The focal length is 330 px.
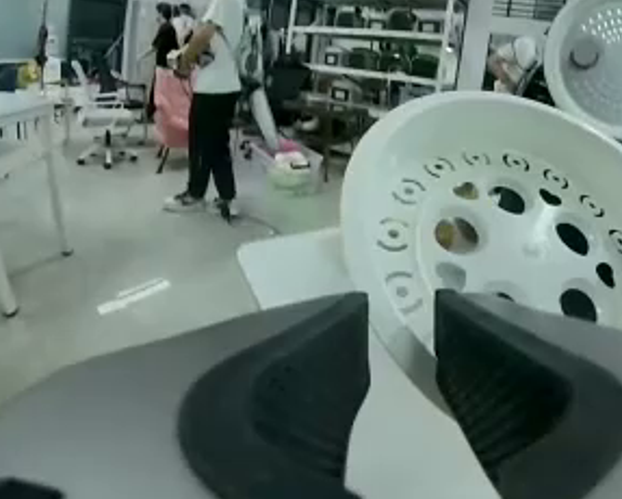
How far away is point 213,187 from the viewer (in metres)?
2.59

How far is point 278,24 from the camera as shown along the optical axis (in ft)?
18.73

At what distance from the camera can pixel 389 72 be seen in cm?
277.4

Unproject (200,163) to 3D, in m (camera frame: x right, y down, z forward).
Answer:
(-0.700, -0.496, 2.023)

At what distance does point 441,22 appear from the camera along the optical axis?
2288 mm

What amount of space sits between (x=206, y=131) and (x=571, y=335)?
2053 millimetres

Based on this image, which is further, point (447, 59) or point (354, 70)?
point (354, 70)

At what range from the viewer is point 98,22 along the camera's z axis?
416.3cm

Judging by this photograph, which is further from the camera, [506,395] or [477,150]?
[477,150]

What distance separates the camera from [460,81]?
2.63 meters

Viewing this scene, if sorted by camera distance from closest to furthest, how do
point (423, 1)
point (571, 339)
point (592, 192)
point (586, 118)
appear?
point (571, 339), point (592, 192), point (586, 118), point (423, 1)

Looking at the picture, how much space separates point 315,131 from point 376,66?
0.97 meters

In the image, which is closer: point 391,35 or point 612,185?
point 612,185

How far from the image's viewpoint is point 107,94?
2.93 metres

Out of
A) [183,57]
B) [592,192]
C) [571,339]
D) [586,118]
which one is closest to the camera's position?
[571,339]

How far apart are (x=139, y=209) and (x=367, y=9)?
307.3 centimetres

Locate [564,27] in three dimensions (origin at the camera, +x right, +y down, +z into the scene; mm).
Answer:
(387, -324, 323)

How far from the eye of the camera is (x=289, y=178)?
8.262 ft

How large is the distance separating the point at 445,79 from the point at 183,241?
2505 millimetres

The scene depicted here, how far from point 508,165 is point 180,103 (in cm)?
315.5

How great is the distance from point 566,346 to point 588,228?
0.13 meters

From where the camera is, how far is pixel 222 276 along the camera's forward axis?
1.75 meters

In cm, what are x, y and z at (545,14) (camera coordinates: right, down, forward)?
(504.6, -492.2, 464.9)
